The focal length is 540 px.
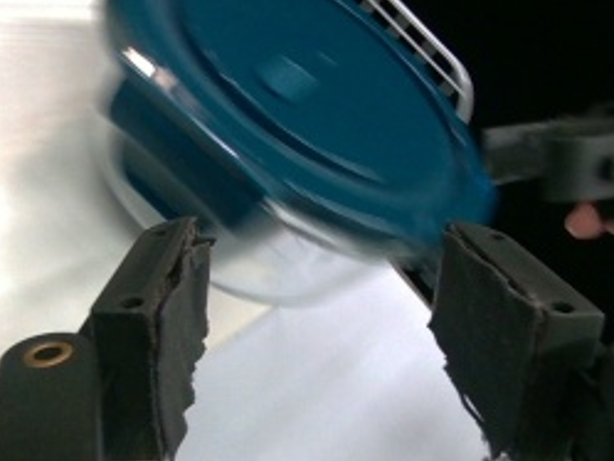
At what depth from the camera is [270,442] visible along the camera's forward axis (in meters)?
0.386

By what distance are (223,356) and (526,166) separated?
26.5 centimetres

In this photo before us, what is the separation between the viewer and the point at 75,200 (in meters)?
0.404

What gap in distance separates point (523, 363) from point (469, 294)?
18mm

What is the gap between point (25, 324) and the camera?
324 millimetres

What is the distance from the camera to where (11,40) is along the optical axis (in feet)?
1.573

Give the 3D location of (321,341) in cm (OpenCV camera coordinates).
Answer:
(1.2, 9.9, 47.6)

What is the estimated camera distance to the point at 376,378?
0.485 metres

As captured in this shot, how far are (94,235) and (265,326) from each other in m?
0.158

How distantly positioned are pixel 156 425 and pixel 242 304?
14.43 inches

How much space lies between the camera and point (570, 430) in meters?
0.078

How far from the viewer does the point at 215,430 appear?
0.368m

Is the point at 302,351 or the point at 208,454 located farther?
the point at 302,351

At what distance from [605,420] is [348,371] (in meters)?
0.415

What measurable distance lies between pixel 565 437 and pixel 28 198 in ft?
1.292

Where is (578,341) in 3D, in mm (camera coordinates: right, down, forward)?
(37, 15, 76)

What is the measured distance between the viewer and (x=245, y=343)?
428mm

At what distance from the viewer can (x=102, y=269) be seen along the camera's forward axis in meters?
0.379

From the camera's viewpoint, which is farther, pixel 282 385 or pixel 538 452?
pixel 282 385

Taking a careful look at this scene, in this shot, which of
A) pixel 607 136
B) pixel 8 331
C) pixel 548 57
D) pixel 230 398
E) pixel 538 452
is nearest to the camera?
pixel 538 452

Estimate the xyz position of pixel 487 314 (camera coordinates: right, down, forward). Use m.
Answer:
(0.029, 0.014, 0.089)

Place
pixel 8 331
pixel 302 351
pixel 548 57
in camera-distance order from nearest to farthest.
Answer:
pixel 8 331
pixel 302 351
pixel 548 57

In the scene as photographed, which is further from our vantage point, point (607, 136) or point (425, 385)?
point (425, 385)
